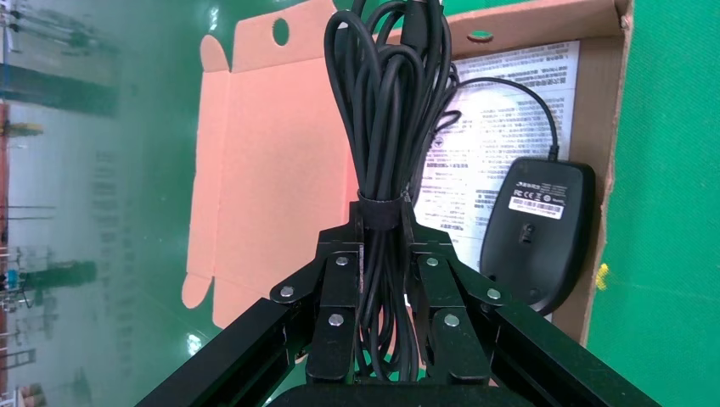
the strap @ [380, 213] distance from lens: 6 inches
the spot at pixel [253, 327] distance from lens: 4 inches
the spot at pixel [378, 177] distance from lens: 6 inches
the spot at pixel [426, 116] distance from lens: 6 inches
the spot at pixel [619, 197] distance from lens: 8 inches
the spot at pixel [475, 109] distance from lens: 10 inches
